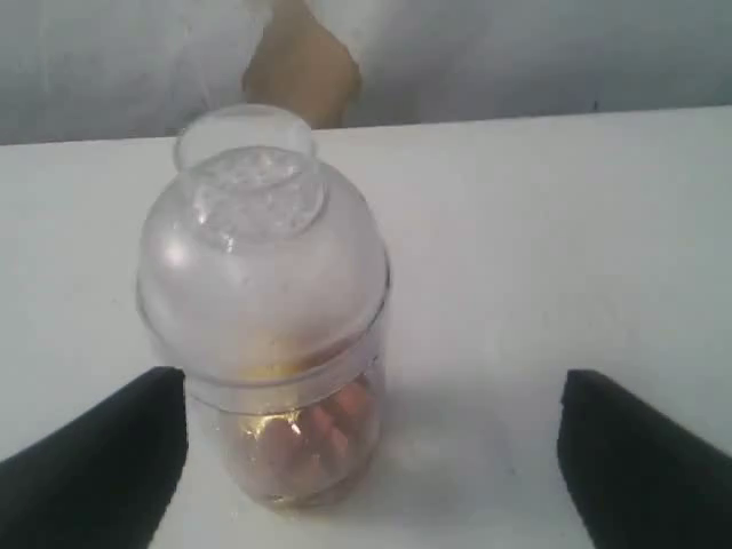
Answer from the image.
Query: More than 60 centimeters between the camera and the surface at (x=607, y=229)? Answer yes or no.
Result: no
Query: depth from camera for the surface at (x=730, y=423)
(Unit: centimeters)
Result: Somewhere near 33.2 centimeters.
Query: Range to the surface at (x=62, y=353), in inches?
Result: I'd say 14.7 inches.
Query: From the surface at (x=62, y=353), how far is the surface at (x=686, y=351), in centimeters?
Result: 40.7 centimeters
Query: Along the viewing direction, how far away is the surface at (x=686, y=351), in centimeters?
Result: It's 36.8 centimeters away.
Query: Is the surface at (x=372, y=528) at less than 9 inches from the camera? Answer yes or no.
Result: no
